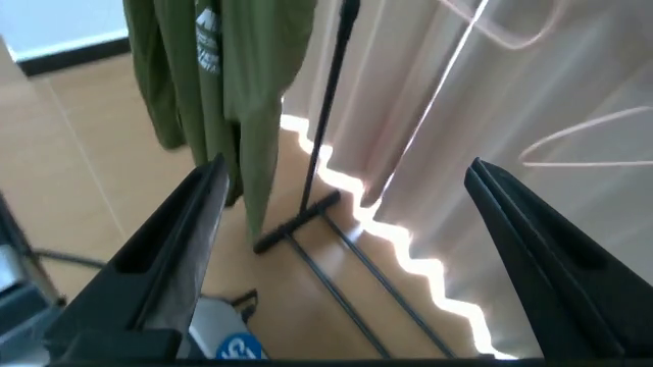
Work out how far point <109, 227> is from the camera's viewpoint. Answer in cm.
107.6 centimeters.

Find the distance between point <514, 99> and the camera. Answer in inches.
25.8 inches.

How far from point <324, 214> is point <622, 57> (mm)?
900 millimeters.

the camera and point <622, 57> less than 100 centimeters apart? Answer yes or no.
Yes.

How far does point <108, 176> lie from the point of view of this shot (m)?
1.172 meters.

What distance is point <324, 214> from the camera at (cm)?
121.3 centimeters.

